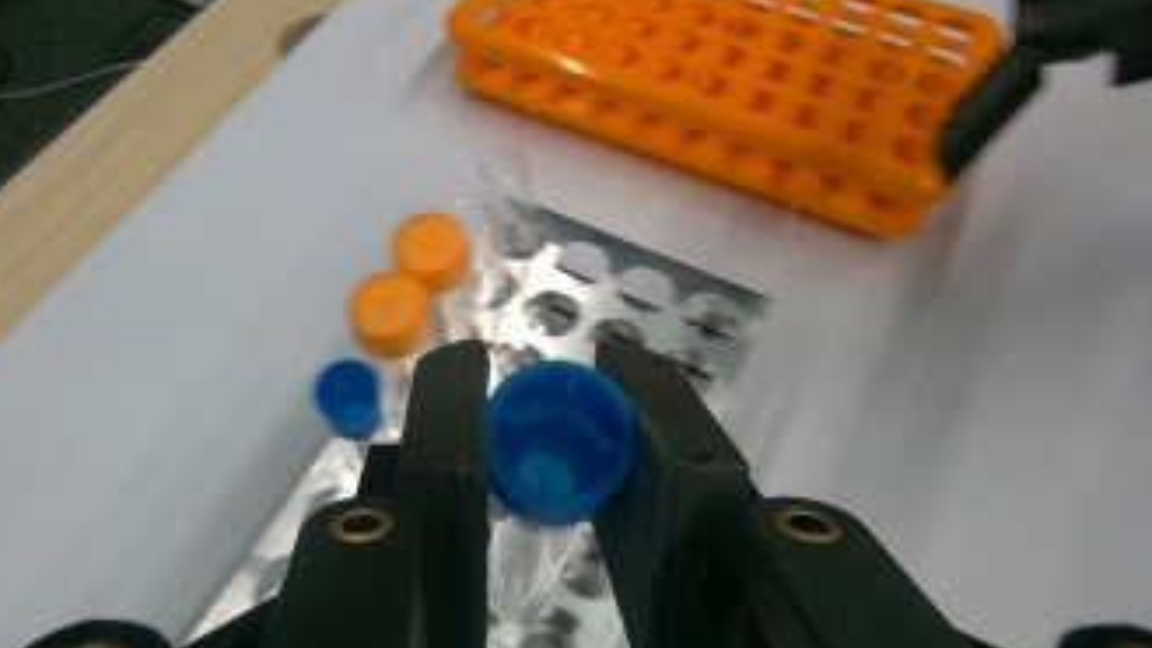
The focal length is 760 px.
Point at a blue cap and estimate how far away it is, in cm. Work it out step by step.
Pixel: (558, 408)
Edges: (560, 362), (560, 523)
Span in the image = 523 - 362 = 161 px
True span ~ 1.9 cm
Depth = focal length * true span / span in the image = 760 * 1.9 / 161 = 9.0 cm
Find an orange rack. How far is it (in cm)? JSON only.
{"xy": [754, 64], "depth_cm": 34.8}
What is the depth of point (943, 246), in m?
0.352
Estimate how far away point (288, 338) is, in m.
0.340
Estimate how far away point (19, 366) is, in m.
0.337
